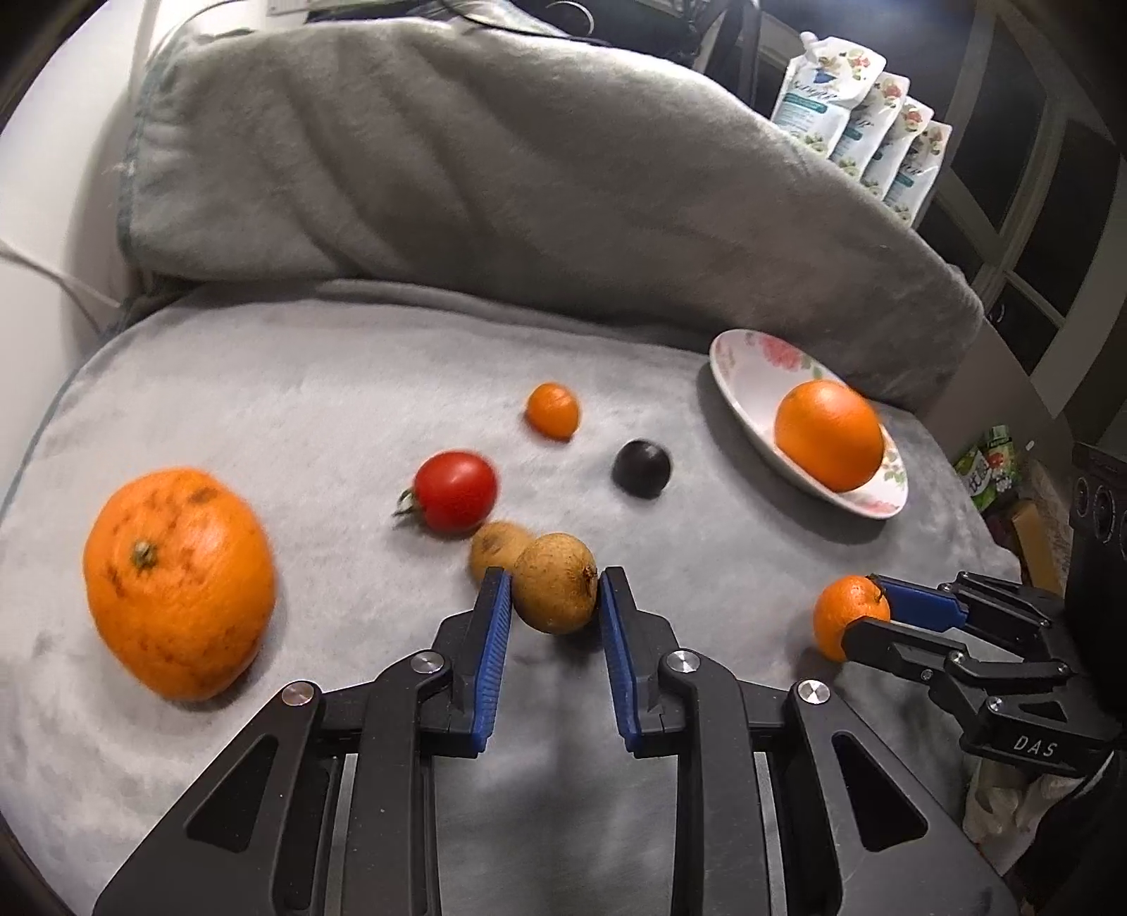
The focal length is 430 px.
Is the claim 'the round brown fruit near (555, 590) is nearer the camera than the tiny orange fruit near (555, 409)' true?
Answer:
yes
Is the claim 'the round brown fruit near (555, 590) is nearer the camera than the dark fruit near (642, 467)' true?
Answer:
yes
